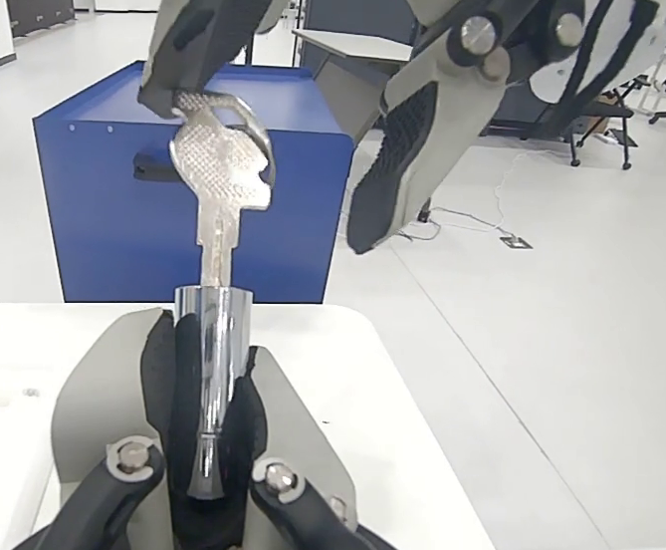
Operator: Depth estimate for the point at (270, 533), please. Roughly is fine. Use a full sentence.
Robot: The point at (270, 533) lies at roughly 74mm from the camera.
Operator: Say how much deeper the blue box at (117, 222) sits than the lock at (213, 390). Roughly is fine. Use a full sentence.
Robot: Compared with the lock at (213, 390), the blue box at (117, 222) is farther from the lens by 525mm.
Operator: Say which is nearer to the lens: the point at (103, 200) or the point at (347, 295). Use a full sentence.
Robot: Depth-wise, of the point at (103, 200) and the point at (347, 295), the nearer is the point at (103, 200).
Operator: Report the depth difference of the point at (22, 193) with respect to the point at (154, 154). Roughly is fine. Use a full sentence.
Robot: The point at (22, 193) is farther from the camera than the point at (154, 154) by 1761mm.
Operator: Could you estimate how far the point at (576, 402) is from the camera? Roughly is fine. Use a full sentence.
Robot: Relative to the camera, the point at (576, 402) sits at a depth of 1648mm.
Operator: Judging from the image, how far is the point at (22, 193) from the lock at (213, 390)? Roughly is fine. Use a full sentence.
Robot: Between the point at (22, 193) and the lock at (213, 390), the distance is 2834mm.
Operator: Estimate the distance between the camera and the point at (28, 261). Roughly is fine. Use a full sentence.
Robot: The range from the camera to the point at (28, 261) is 1795mm.
